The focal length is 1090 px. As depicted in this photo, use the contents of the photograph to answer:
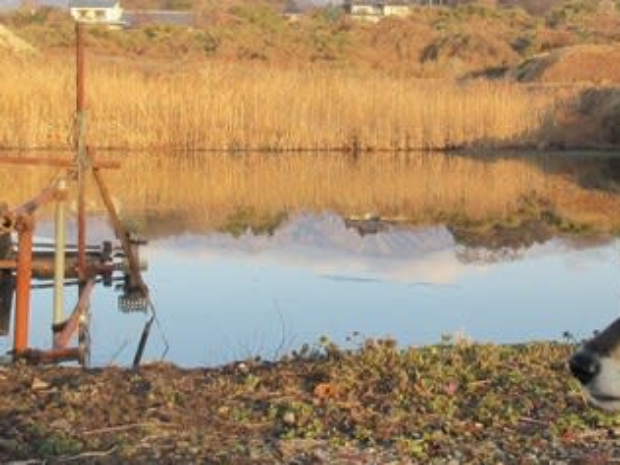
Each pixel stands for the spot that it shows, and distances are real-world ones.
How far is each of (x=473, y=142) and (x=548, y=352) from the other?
84.1 feet

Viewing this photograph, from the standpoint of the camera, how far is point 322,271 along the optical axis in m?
16.1

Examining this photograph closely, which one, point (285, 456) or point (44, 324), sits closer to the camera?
point (285, 456)

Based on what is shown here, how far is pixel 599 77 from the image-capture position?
4875 cm

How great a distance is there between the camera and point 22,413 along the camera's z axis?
5.72 meters

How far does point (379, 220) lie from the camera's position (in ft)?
68.0

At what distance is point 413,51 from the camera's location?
68987 mm

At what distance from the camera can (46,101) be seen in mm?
27243

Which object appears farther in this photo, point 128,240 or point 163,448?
point 128,240

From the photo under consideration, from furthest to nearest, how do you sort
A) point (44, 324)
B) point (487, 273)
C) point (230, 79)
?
1. point (230, 79)
2. point (487, 273)
3. point (44, 324)

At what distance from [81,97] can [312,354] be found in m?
4.70

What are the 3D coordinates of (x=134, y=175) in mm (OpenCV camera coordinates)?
(-4145, -1346, 25721)

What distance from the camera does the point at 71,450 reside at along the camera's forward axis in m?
5.07

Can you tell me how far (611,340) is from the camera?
2.87m

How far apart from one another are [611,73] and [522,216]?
29.7 metres

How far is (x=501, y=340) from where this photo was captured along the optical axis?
11.6m

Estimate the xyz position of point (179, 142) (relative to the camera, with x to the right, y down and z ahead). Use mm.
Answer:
(-3466, -2400, 28923)

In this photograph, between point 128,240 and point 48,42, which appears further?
point 48,42

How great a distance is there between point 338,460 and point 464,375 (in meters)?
1.55

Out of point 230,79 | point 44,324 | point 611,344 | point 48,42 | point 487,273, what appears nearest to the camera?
point 611,344

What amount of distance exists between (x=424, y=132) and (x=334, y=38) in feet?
134

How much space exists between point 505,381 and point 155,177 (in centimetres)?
1986

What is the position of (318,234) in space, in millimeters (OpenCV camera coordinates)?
(157, 31, 19504)
